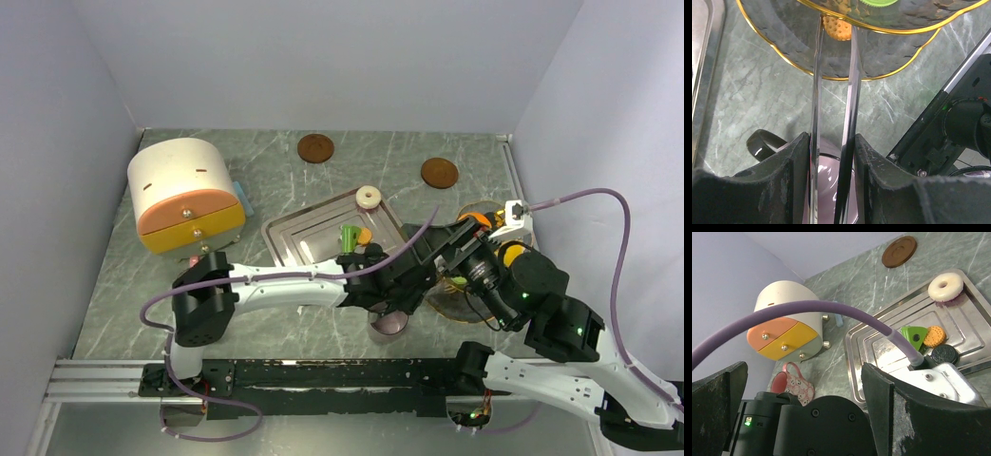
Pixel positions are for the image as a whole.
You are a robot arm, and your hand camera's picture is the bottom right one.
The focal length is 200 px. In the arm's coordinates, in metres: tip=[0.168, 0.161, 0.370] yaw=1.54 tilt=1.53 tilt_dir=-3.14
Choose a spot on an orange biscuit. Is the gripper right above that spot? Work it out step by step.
Orange biscuit: at (934, 336)
Going straight down, the gripper lands at: (803, 368)
Offset right in the picture ≈ 0.039 m
Offset up in the picture ≈ 0.203 m
Picture right, in the arm's axes = (cos(yaw), sin(yaw)) = (cos(1.54), sin(1.54)) = (0.031, 1.000)
Picture up, in the arm's axes = (-sin(yaw), cos(yaw)) = (-1.000, 0.031)
Move = offset right × picture right + offset up × picture up = 0.039 × (0.031, 1.000) + 0.203 × (-1.000, 0.031) = (-0.202, 0.045) m
Goal = tip + move = (0.168, 0.161) + (-0.202, 0.045) = (-0.034, 0.206) m
Distance to move = √((-0.202)² + 0.045²) = 0.207 m
Lined up (within 0.02 m)? 0.207 ≥ 0.02, so no
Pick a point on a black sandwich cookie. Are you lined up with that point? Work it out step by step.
Black sandwich cookie: at (944, 353)
Going straight down, the gripper lands at: (803, 368)
Offset right in the picture ≈ 0.041 m
Offset up in the picture ≈ 0.155 m
Picture right, in the arm's axes = (cos(yaw), sin(yaw)) = (cos(1.54), sin(1.54)) = (0.031, 1.000)
Picture up, in the arm's axes = (-sin(yaw), cos(yaw)) = (-1.000, 0.031)
Move = offset right × picture right + offset up × picture up = 0.041 × (0.031, 1.000) + 0.155 × (-1.000, 0.031) = (-0.154, 0.046) m
Goal = tip + move = (0.168, 0.161) + (-0.154, 0.046) = (0.014, 0.207) m
Distance to move = √((-0.154)² + 0.046²) = 0.161 m
Lined up (within 0.02 m)? 0.161 ≥ 0.02, so no
